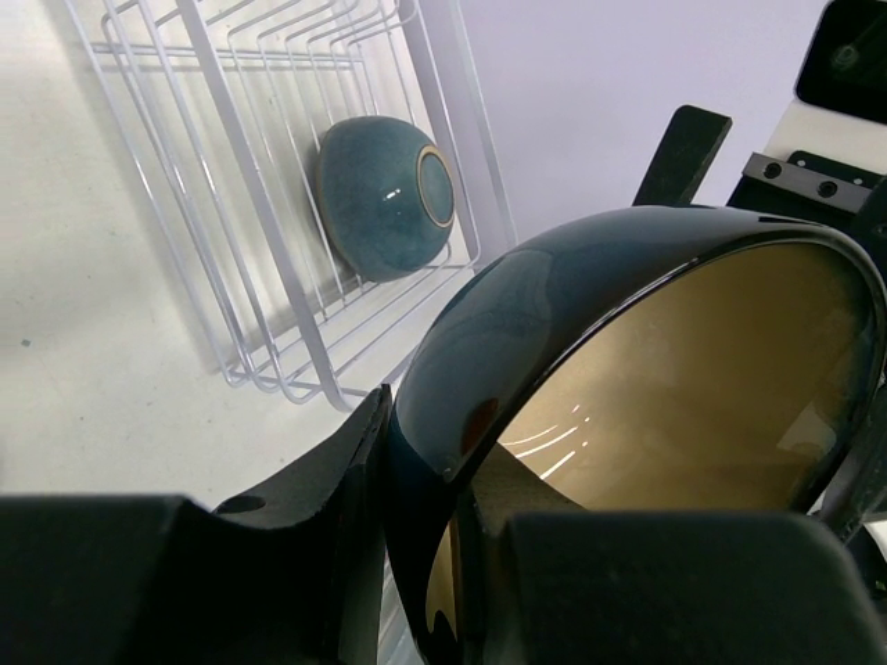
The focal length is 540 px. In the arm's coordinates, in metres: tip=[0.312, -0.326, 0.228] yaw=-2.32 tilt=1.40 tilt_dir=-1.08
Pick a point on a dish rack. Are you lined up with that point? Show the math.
Dish rack: pixel (226, 90)
Going straight down, the gripper lands at: (25, 439)
Offset right in the picture: about -0.009 m, ignoring height (the point only appears right of the landing spot because of the viewpoint)
Offset up in the picture: about 0.140 m
Picture right, in the arm's axes = (cos(yaw), sin(yaw)) = (cos(-2.32), sin(-2.32)) = (-0.681, -0.732)
Picture up, in the arm's axes = (-sin(yaw), cos(yaw)) = (0.732, -0.681)
Move = offset right * picture right + offset up * picture up = -0.009 * (-0.681, -0.732) + 0.140 * (0.732, -0.681) = (0.109, -0.089) m
Goal = tip + move = (0.312, -0.326) + (0.109, -0.089) = (0.421, -0.415) m
Distance to move = sqrt(0.109^2 + (-0.089)^2) = 0.141 m
Lined up (within 0.02 m)? 0.141 >= 0.02, so no
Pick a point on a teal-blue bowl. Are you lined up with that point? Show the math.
Teal-blue bowl: pixel (383, 187)
Going straight down, the gripper lands at: (25, 439)
Offset right in the picture: about 0.159 m
Offset up in the picture: about 0.204 m
Picture right, in the arm's axes = (cos(yaw), sin(yaw)) = (cos(-2.32), sin(-2.32)) = (-0.681, -0.732)
Picture up, in the arm's axes = (-sin(yaw), cos(yaw)) = (0.732, -0.681)
Move = offset right * picture right + offset up * picture up = 0.159 * (-0.681, -0.732) + 0.204 * (0.732, -0.681) = (0.041, -0.255) m
Goal = tip + move = (0.312, -0.326) + (0.041, -0.255) = (0.353, -0.581) m
Distance to move = sqrt(0.041^2 + (-0.255)^2) = 0.258 m
Lined up (within 0.02 m)? 0.258 >= 0.02, so no
